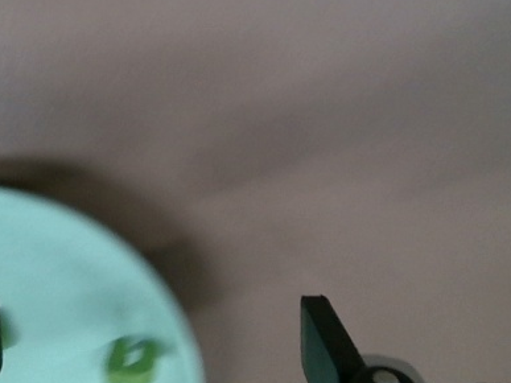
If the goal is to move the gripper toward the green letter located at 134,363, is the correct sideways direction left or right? Left.
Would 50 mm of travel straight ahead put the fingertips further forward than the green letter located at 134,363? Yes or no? No.
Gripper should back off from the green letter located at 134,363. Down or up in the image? Up.
